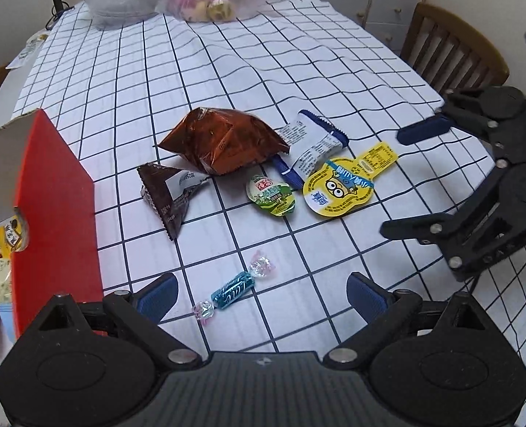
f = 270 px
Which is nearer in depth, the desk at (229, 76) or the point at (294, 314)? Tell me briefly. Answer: The nearer one is the point at (294, 314).
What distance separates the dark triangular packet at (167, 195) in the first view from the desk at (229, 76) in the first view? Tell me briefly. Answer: Around 8.0 inches.
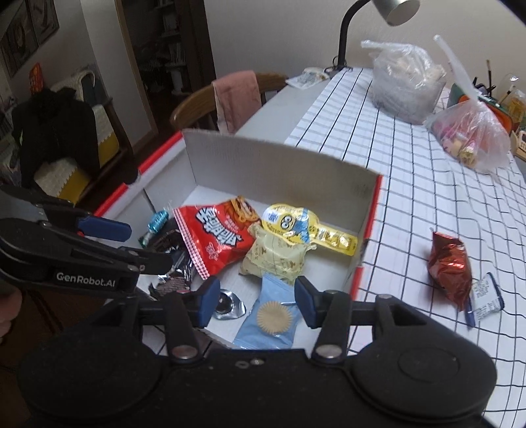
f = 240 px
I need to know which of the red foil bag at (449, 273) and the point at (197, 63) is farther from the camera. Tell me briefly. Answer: The point at (197, 63), by depth.
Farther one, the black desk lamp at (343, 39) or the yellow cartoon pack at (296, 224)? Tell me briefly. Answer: The black desk lamp is deeper.
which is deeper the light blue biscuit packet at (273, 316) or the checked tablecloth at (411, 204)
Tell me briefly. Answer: The checked tablecloth lies farther out.
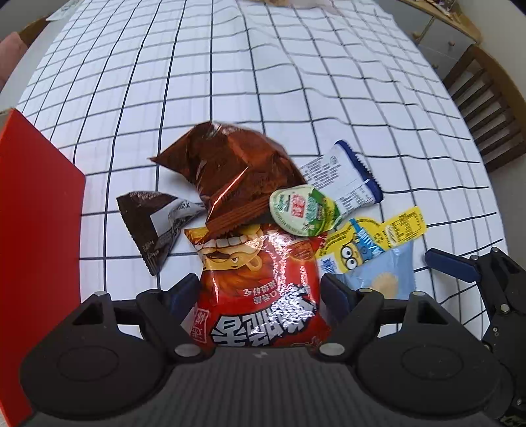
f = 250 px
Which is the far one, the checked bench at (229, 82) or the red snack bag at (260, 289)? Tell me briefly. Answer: I'd go with the checked bench.
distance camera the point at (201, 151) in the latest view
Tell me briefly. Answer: That's 5.8 inches.
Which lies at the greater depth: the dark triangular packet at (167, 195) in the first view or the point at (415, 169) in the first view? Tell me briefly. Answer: The point at (415, 169) in the first view is further.
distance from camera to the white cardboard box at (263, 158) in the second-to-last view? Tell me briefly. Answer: Around 12.0 inches.
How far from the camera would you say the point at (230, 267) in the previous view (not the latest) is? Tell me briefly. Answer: I'd estimate 11.9 inches.
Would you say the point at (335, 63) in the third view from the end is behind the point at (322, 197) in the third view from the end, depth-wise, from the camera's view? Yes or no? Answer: Yes.
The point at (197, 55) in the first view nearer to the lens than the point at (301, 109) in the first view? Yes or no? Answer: No.
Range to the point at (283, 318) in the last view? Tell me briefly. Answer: 5.3 inches or so.
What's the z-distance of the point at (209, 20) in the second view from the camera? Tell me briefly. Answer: Approximately 32.4 inches.
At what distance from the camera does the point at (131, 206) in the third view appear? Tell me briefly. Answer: Somewhere near 5.2 inches.
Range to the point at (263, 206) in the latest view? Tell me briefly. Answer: The depth is 5.8 inches.
